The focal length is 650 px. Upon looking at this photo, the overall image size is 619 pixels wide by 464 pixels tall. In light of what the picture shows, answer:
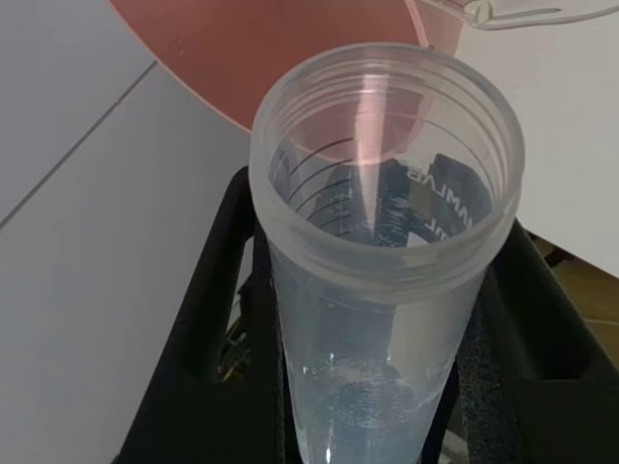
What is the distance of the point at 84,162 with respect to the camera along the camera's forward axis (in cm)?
40.1

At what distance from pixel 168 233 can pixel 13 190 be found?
0.160 meters

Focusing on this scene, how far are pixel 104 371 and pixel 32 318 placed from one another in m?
0.110

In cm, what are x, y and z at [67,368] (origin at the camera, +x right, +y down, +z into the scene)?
(-17.6, 9.9, 47.6)

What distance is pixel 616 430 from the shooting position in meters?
0.071

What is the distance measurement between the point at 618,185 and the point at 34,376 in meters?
0.382

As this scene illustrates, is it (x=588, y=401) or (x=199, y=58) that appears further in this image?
(x=199, y=58)

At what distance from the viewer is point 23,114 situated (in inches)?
13.39

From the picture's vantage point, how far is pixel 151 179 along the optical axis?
0.470 meters

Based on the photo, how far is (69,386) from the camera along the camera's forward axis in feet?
1.598

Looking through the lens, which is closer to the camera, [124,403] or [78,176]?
[78,176]

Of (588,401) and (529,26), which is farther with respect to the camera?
(529,26)

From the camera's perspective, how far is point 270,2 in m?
0.273

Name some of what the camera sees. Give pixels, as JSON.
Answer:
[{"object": "yellow tube", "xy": [384, 247]}]

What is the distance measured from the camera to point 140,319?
0.532 m

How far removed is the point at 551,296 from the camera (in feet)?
0.296

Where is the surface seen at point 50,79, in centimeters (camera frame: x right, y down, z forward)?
(-13.8, -8.2, 34.3)

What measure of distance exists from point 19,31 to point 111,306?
0.237 metres
